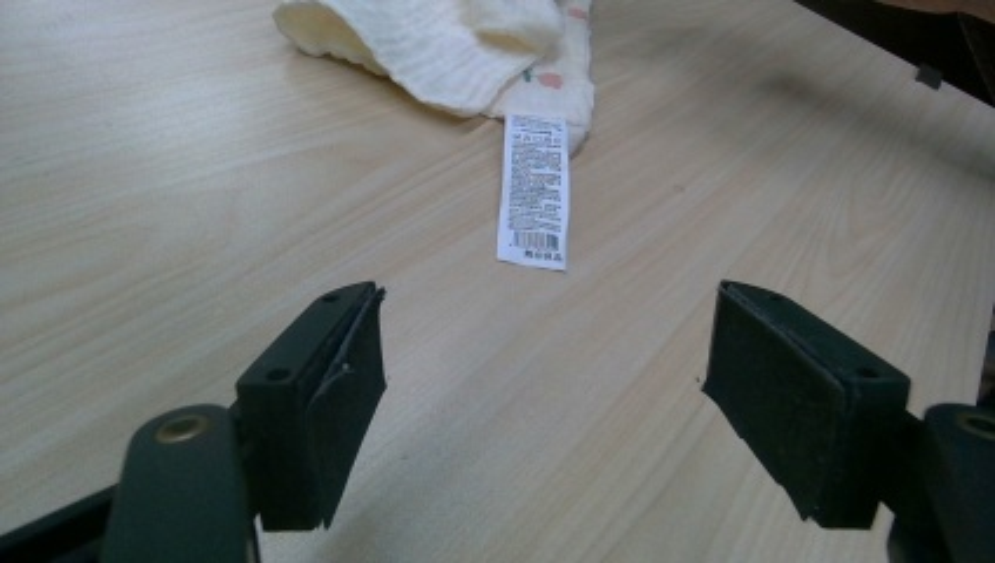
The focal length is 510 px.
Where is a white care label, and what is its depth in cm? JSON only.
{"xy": [533, 216], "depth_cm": 20.9}
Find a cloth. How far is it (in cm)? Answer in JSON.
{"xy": [489, 57], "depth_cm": 27.1}
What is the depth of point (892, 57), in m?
0.467
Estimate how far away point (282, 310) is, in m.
0.160
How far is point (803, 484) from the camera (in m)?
0.073
